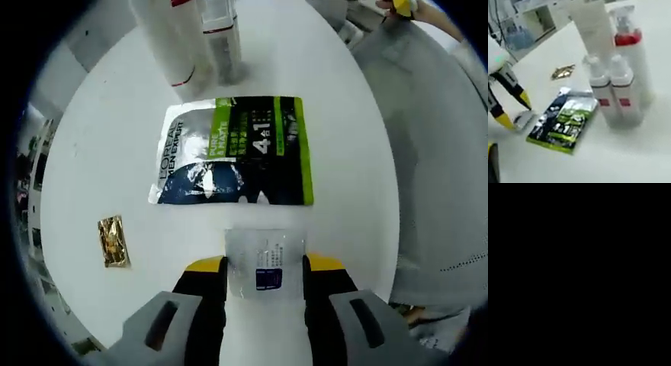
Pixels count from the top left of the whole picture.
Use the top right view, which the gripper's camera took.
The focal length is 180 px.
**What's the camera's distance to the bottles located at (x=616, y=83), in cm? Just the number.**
23.5

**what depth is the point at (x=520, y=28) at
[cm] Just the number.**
355.4

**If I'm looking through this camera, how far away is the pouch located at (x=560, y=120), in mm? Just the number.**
348

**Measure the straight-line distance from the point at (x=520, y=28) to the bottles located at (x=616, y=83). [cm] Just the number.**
379.8

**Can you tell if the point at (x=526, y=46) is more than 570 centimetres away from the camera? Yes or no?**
No.

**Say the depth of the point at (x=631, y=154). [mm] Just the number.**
236

